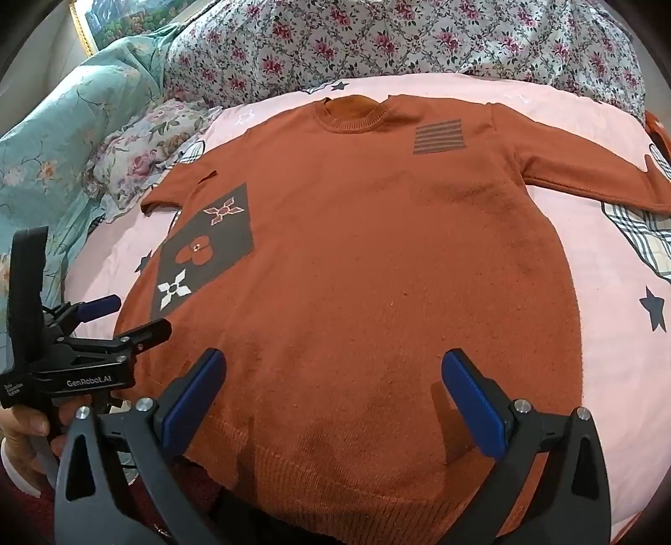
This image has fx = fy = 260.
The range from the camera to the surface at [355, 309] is 0.179 meters.
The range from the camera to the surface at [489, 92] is 0.328 meters.
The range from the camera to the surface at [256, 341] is 0.183 meters.
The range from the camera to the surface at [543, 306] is 0.125 meters.
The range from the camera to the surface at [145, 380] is 0.190 meters.
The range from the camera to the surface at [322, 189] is 0.284 meters.
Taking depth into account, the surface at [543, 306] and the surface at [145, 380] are 0.336 meters apart.
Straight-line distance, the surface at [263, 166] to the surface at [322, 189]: 0.139 meters.
